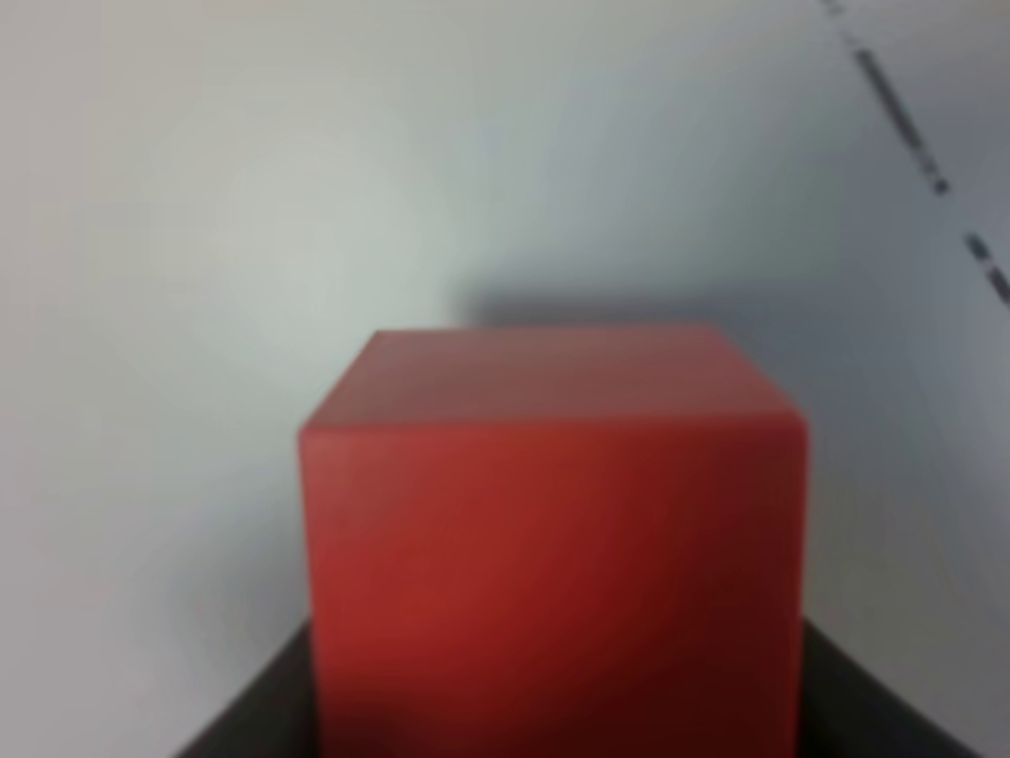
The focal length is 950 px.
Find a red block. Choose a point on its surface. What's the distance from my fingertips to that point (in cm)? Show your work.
Where the fingertips would meet: pixel (538, 629), depth ≈ 12.0 cm
Red block: pixel (553, 536), depth ≈ 8.4 cm
Ahead = object depth - fingertip depth = 8.4 - 12.0 = -3.6 cm
Right of the fingertips ≈ 0.0 cm
Down from the fingertips ≈ -1.7 cm
Straight-line distance = √(ahead² + right² + down²) = √((-3.6)² + 0.0² + (-1.7)²) = 4.0 cm
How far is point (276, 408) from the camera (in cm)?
14.7
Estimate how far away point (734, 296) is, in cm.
14.3
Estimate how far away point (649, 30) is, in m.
0.135
